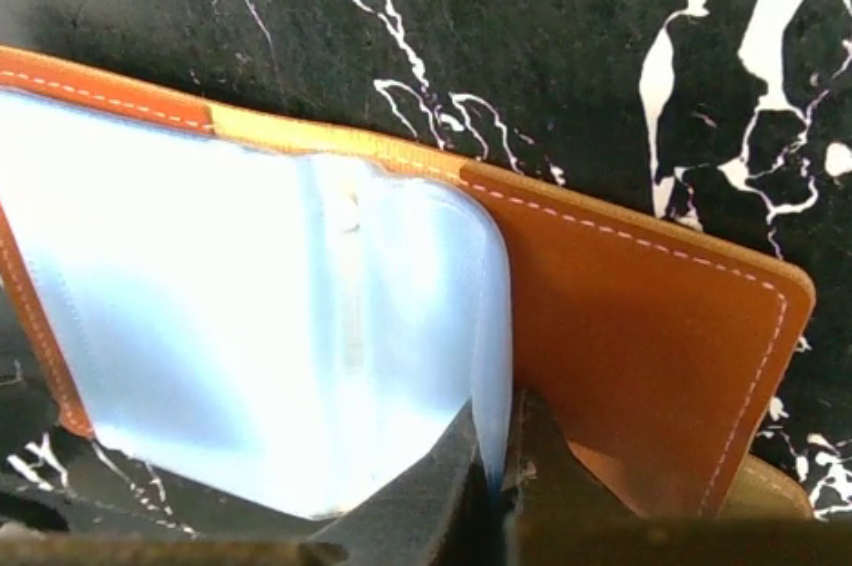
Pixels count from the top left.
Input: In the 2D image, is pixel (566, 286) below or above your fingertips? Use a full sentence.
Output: Pixel (566, 286) appears above the fingertips in the 2D image.
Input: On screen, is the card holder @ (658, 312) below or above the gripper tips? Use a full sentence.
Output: The card holder @ (658, 312) appears above the gripper tips in the frame.
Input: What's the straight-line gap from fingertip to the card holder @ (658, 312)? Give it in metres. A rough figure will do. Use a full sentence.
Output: The distance from the fingertips to the card holder @ (658, 312) is 0.04 m.
